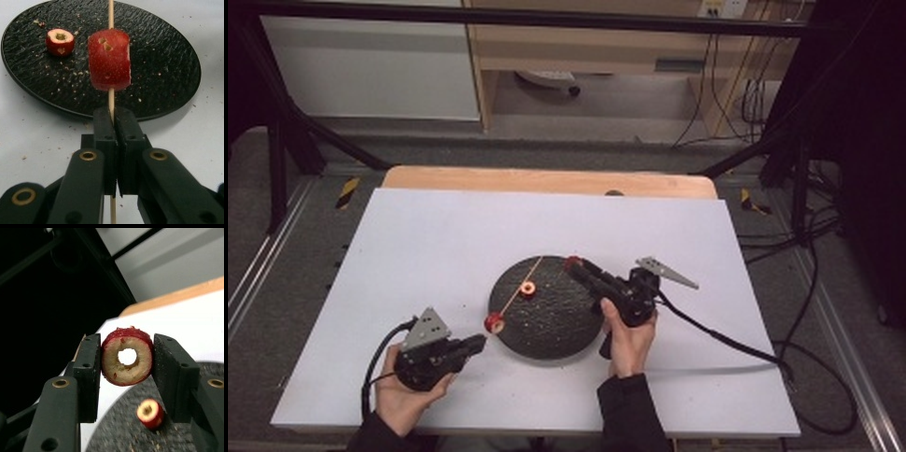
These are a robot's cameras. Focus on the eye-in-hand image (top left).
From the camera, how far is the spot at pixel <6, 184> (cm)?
13.1 centimetres
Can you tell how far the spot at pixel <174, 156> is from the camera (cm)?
7.2 centimetres
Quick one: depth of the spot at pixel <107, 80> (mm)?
88 millimetres
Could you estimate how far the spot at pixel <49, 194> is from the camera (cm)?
6.1 centimetres
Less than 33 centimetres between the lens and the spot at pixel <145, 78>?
yes
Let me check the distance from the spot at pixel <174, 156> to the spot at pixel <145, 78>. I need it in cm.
15.1 centimetres
